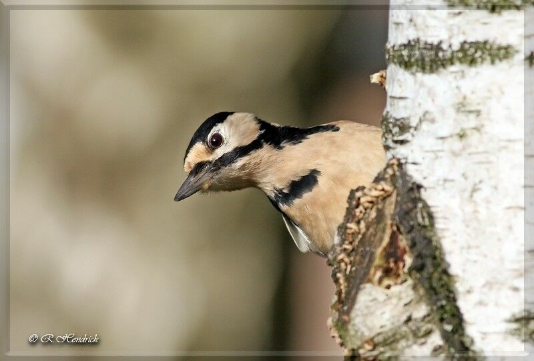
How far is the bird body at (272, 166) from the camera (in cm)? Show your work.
Edge pixels: (204, 120), (366, 184)
True span ~ 7.9 cm
Apparent span = sqrt((366 - 204)**2 + (184 - 120)**2) = 174 px
Focal length ~ 7830 px
Distance = focal length * true span / apparent span = 7830 * 7.9 / 174 = 355.5 cm
